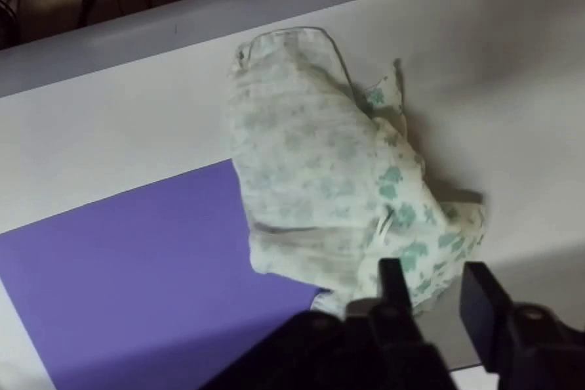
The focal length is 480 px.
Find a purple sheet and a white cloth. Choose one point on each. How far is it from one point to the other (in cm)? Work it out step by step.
Purple sheet: pixel (136, 283), depth ≈ 40.0 cm
White cloth: pixel (319, 157), depth ≈ 36.7 cm
Difference across the image ≈ 18.3 cm
Depth difference = 40.0 − 36.7 = 3.3 cm
Straight-line distance = √(difference across the image² + depth difference²) = √(18.3² + 3.3²) = 18.6 cm
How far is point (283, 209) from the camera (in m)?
0.380
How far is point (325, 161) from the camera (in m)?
0.366
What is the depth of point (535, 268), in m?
0.413
